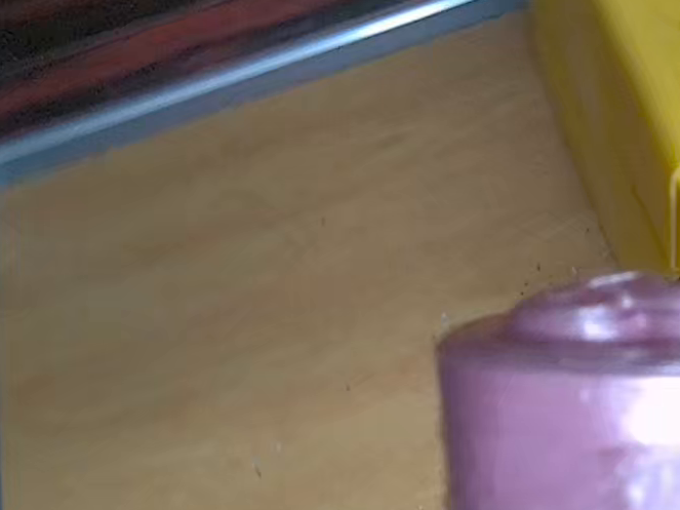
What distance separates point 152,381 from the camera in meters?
0.512

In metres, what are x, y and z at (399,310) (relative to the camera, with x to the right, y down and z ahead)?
(0.040, 0.034, 0.462)

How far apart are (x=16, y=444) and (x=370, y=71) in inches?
13.20

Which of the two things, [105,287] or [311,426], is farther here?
[105,287]

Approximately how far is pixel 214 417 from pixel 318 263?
0.115m

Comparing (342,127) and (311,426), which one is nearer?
(311,426)

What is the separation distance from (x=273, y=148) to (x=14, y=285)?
7.94 inches

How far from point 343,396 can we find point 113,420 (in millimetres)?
156

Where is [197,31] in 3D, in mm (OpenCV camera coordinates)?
(-86, -139, 580)

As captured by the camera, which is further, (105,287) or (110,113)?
(110,113)

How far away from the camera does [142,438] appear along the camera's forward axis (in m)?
0.498

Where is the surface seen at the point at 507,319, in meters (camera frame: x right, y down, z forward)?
(0.017, 0.006, 0.070)

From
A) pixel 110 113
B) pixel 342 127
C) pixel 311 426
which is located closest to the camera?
pixel 311 426

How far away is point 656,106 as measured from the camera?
201mm

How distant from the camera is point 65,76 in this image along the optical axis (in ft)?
1.987

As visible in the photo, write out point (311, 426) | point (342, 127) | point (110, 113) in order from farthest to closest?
point (110, 113) → point (342, 127) → point (311, 426)

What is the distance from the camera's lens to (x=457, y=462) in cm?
6.5

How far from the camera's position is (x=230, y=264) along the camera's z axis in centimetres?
52.7

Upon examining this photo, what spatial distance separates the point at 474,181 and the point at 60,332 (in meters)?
0.300

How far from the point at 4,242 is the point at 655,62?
0.515m

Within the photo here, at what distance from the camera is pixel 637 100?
0.208m

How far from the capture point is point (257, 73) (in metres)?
0.585

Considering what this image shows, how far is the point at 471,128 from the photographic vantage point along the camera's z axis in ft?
1.630
